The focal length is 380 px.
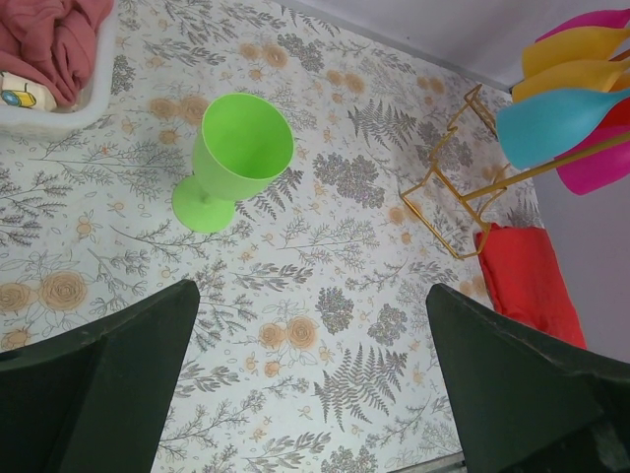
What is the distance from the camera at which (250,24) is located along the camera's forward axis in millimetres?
576

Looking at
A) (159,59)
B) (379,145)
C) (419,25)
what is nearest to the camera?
(159,59)

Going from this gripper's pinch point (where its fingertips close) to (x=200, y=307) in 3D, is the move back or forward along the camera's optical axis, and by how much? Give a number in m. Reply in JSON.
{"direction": "forward", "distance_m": 0.279}

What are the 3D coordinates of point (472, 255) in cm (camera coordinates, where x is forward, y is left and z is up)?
(64.1, -26.2, -2.3)

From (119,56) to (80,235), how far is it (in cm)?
23.1

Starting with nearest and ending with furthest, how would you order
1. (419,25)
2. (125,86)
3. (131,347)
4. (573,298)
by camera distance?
(131,347)
(125,86)
(419,25)
(573,298)

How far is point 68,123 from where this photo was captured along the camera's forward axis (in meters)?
0.314

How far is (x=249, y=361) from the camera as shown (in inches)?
17.28

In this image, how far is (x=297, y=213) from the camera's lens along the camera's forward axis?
20.66 inches

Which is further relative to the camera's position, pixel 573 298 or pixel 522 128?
pixel 573 298

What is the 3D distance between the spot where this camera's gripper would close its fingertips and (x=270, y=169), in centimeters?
23.6

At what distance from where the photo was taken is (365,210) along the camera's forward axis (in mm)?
586

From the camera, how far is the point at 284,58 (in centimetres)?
59.0

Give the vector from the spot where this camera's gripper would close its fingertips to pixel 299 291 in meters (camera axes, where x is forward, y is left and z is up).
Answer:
(0.344, 0.019, -0.045)

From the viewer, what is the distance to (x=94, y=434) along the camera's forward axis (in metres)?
0.082

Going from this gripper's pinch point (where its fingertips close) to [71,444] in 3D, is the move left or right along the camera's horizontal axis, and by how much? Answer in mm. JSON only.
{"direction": "left", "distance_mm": 45}

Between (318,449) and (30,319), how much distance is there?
334mm

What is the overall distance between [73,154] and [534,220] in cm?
82.7

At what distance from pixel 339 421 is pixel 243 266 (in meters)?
0.225

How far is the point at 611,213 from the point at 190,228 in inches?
31.26

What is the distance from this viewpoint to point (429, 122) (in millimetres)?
723

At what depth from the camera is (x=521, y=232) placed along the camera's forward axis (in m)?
0.722

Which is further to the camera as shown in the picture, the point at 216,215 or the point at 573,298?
the point at 573,298

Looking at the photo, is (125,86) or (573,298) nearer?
(125,86)

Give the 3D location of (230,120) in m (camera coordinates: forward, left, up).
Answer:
(0.360, 0.081, 0.114)

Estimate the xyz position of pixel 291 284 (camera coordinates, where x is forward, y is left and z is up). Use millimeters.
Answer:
(492, 32, -54)

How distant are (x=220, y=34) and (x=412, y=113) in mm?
359
